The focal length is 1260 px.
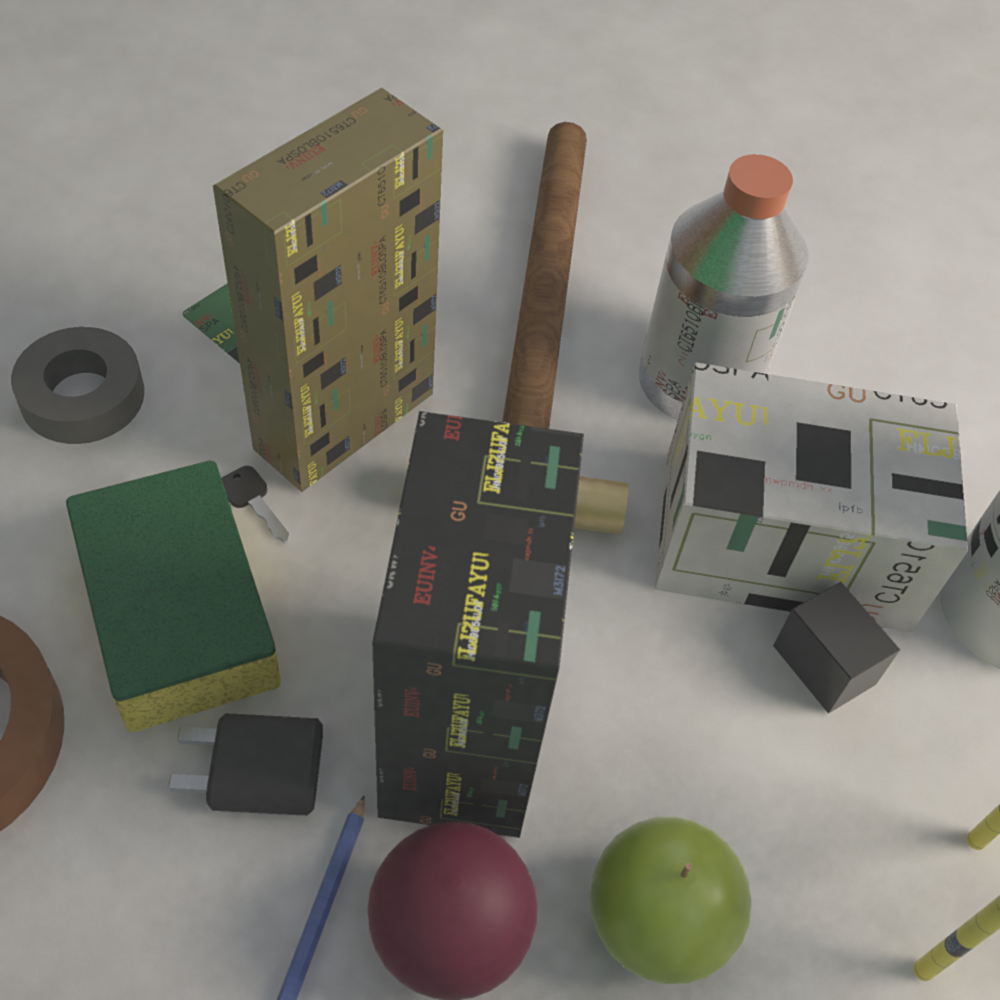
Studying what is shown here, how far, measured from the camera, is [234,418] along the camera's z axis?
2.191 feet

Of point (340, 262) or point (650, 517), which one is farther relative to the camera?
point (650, 517)

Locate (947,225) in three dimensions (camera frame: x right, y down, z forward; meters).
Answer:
(0.281, -0.172, 0.792)

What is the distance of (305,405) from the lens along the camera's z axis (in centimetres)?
59.4

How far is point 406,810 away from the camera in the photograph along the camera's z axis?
53.7 centimetres

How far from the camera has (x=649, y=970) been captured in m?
0.49

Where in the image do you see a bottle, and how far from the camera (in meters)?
(725, 282), 0.603 meters

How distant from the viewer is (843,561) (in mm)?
580

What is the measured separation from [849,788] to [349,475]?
0.29m

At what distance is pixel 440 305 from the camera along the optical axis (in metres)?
0.72

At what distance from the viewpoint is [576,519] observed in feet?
2.05

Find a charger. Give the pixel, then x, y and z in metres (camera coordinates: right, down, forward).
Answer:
(257,764), at (-0.104, 0.113, 0.541)

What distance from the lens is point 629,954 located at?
1.596ft

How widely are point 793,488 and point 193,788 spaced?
11.62 inches

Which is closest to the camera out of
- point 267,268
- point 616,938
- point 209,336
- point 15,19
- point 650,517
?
point 616,938

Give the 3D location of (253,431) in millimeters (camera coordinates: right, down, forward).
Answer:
(-125, -35, 640)

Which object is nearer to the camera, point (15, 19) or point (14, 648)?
point (14, 648)

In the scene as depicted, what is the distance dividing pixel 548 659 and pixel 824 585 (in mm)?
228

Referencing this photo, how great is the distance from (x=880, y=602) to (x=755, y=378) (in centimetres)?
12.3
